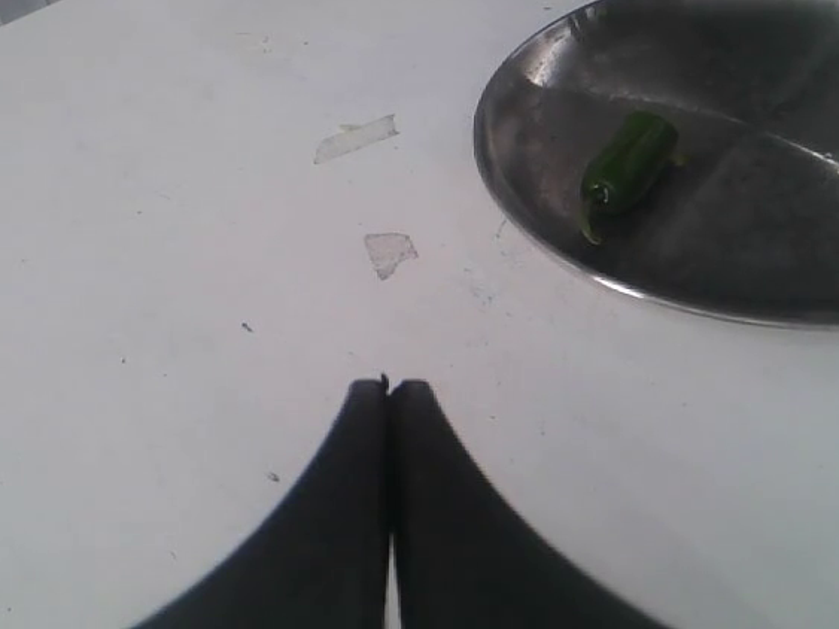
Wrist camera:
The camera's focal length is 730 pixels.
Operator: The vegetable is the destination. Which way should the plate at (501,198) be pushed: left or right?
A: right
B: left
Robot: A: right
Operator: If the gripper were moved 10 cm forward, would its fingertips stop short of the vegetable?
A: Yes
B: No
Robot: A: Yes
